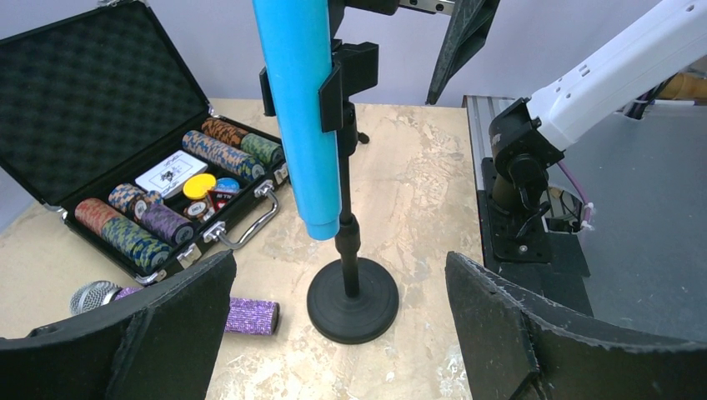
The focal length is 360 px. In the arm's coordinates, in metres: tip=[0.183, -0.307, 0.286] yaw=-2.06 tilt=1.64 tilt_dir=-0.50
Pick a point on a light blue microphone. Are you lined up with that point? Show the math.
Light blue microphone: at (293, 21)
Spot straight below the gripper: below the image
Gap right in the image ~ -0.016 m
Gap up in the image ~ 0.081 m
Image right, in the arm's axes = (cos(yaw), sin(yaw)) = (cos(-2.06), sin(-2.06)) = (-0.470, -0.883)
Image up, in the arm's axes = (-sin(yaw), cos(yaw)) = (0.883, -0.470)
Move = gap right * image right + gap up * image up = -0.016 * (-0.470, -0.883) + 0.081 * (0.883, -0.470) = (0.079, -0.024) m
Goal = tip + move = (0.183, -0.307) + (0.079, -0.024) = (0.262, -0.331) m
Distance to move = sqrt(0.079**2 + (-0.024)**2) = 0.083 m
Lined up (within 0.02 m)? 0.083 >= 0.02, so no
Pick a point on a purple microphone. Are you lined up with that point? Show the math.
Purple microphone: at (253, 314)
Spot straight below the gripper: below the image
Gap right in the image ~ -0.124 m
Gap up in the image ~ 0.106 m
Image right, in the arm's axes = (cos(yaw), sin(yaw)) = (cos(-2.06), sin(-2.06)) = (-0.470, -0.883)
Image up, in the arm's axes = (-sin(yaw), cos(yaw)) = (0.883, -0.470)
Move = gap right * image right + gap up * image up = -0.124 * (-0.470, -0.883) + 0.106 * (0.883, -0.470) = (0.152, 0.060) m
Goal = tip + move = (0.183, -0.307) + (0.152, 0.060) = (0.335, -0.247) m
Distance to move = sqrt(0.152**2 + 0.060**2) = 0.163 m
Lined up (within 0.02 m)? 0.163 >= 0.02, so no
